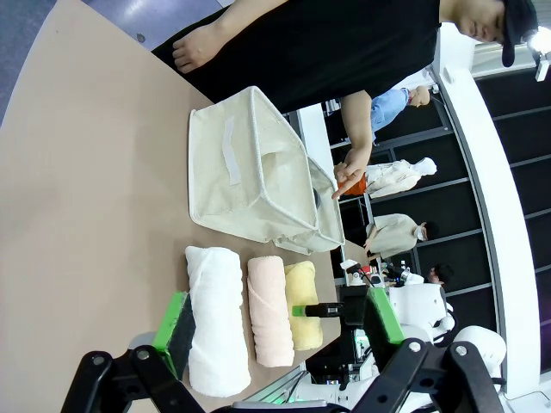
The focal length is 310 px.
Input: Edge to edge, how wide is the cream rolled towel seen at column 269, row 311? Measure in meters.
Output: Roughly 0.074 meters.
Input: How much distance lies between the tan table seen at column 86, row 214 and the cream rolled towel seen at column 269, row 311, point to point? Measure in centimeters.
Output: Roughly 36.5 centimeters.
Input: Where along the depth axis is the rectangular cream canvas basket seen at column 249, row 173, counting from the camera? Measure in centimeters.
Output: Roughly 46.5 centimeters.
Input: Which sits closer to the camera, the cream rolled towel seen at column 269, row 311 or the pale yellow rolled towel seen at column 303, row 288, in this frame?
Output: The cream rolled towel.
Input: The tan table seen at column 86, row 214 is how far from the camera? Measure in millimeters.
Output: Roughly 307 millimeters.
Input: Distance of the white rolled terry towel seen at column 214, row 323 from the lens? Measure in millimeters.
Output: Roughly 385 millimeters.
